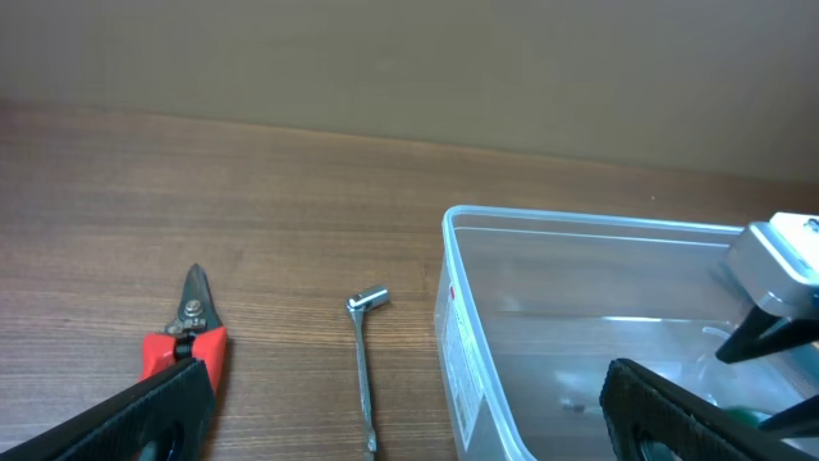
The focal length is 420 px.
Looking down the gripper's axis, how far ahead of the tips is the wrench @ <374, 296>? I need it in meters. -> 0.201 meters.
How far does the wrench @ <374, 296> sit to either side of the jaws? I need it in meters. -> 0.028 meters to the left.
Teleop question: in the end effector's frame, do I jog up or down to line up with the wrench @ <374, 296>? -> Down.
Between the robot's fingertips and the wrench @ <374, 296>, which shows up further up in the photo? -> The wrench @ <374, 296>.
